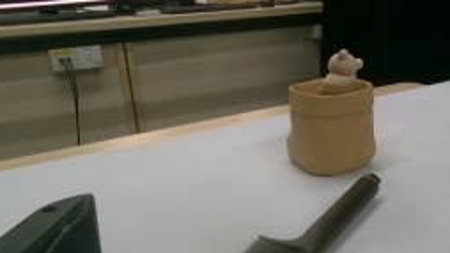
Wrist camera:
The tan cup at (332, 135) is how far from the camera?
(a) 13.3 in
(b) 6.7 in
(a) 13.3 in
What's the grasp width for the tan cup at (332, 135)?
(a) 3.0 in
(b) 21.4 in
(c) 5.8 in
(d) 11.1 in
(a) 3.0 in
